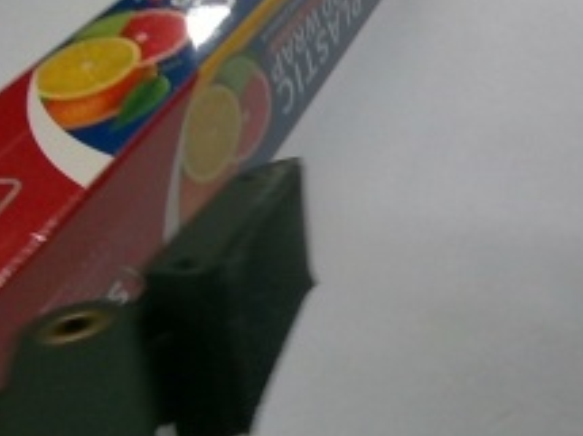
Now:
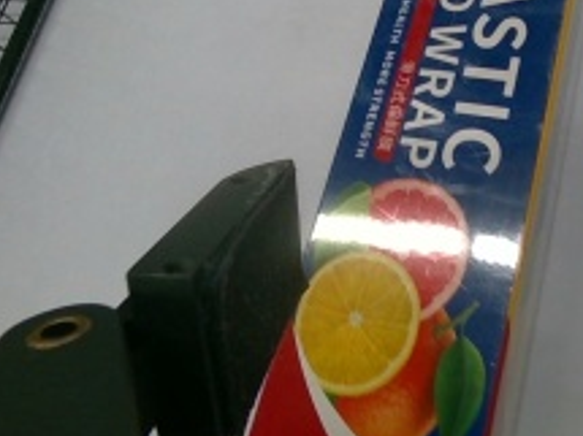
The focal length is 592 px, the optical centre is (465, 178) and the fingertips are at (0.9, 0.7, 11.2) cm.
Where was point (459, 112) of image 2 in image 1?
out of view
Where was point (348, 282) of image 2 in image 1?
[90, 49]
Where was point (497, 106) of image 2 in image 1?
out of view
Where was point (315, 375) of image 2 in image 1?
[38, 90]
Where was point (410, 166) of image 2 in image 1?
[169, 4]
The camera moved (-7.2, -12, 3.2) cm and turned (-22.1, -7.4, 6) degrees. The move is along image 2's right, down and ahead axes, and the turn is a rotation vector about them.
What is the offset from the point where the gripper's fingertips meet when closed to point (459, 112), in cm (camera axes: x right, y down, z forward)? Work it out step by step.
Same point in image 1: out of view, so can't triangulate
Estimated depth: about 14.7 cm
Right of the camera = (x - centre x) * depth / focal length = (459 - 465) * 14.7 / 592 = -0.1 cm
Down from the camera = (y - centre y) * depth / focal length = (112 - 178) * 14.7 / 592 = -1.6 cm
From the fingertips = (right, down, depth) - fingertips = (-0.1, -1.6, 14.7) - (0.9, 0.7, 11.2) = (-1.0, -2.3, 3.5) cm
Between the fingers? no
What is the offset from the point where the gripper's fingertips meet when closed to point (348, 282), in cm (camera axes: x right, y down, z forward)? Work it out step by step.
Same point in image 1: (90, 49)
Lens distortion: small
Corrected for the turn = (90, 49) rotated by (22.1, 7.4, -6) degrees = (117, -161)
Shift in y = -161 - 282 = -443 px
Pixels from centre = -161 - 178 = -339 px
Depth = (focal length * move down - pixels from centre * move ahead) / shift = (592 * (-12) - (-339) * 3.2) / (-443) = (-7104 - (-1084.8)) / (-443) = -6019.2 / (-443) = 13.6 cm
Right of the camera = (x - centre x) * depth / focal length = (348 - 465) * 13.6 / 592 = -2.7 cm
Down from the camera = (y - centre y) * depth / focal length = (282 - 178) * 13.6 / 592 = 2.4 cm
From the fingertips = (right, down, depth) - fingertips = (-2.7, 2.4, 13.6) - (0.9, 0.7, 11.2) = (-3.6, 1.7, 2.4) cm
Between the fingers? no
